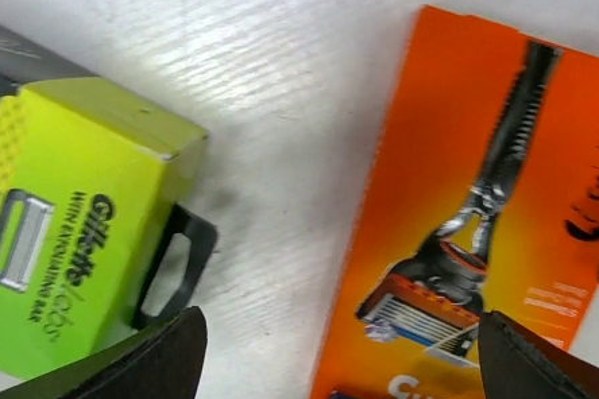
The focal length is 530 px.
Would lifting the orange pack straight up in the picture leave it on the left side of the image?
no
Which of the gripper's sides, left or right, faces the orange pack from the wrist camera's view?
right
